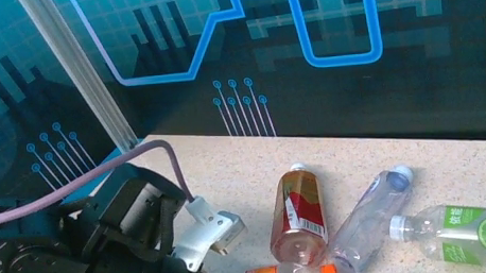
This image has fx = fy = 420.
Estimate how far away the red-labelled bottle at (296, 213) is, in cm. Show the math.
Real span: about 6.6 cm
Edges: (275, 211), (324, 216)
Apparent span = sqrt((324 - 275)^2 + (216 - 211)^2) = 49 px
Distance = focal length * real span / apparent span = 420 * 6.6 / 49 = 56.6 cm
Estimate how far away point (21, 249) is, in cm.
31.3
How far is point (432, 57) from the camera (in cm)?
60.7
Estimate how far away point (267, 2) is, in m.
0.662
